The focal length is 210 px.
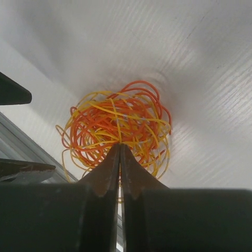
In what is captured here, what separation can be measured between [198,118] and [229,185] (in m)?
0.07

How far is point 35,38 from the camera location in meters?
0.21

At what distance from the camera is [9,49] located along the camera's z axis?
8.81 inches

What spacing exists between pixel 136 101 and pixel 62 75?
0.290 feet

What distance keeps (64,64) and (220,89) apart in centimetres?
15.2

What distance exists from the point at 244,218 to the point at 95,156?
0.601ft

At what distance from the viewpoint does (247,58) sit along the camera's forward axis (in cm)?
16.0

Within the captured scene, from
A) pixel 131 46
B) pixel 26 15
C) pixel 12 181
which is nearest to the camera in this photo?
pixel 12 181

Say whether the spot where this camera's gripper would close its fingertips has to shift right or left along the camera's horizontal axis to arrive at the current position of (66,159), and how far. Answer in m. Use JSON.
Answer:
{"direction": "left", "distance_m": 0.069}

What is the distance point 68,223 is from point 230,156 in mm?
193

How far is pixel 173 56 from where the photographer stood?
177 millimetres

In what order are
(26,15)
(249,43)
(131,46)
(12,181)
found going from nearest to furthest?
1. (12,181)
2. (249,43)
3. (131,46)
4. (26,15)

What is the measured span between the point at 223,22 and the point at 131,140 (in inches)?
4.69

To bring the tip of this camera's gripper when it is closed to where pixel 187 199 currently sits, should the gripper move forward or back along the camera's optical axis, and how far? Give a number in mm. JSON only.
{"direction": "back", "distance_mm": 118}

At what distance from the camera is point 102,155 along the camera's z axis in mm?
198

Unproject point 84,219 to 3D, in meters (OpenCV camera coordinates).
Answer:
(-0.007, 0.016, 0.034)

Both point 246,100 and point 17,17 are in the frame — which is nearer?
point 246,100

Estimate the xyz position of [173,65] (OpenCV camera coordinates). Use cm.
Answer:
(4.1, -5.3, 17.9)

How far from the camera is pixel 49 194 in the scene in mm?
32

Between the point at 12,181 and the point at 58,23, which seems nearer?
the point at 12,181

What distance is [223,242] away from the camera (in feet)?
0.09

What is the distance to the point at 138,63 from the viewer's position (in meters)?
0.19

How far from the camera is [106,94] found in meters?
0.20

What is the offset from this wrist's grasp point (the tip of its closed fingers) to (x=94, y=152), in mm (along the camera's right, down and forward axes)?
(-26, 7, 50)

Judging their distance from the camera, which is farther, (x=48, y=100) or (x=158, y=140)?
(x=48, y=100)

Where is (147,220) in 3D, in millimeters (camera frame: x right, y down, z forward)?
(3, 15, 31)

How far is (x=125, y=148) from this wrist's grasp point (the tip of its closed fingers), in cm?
1.6
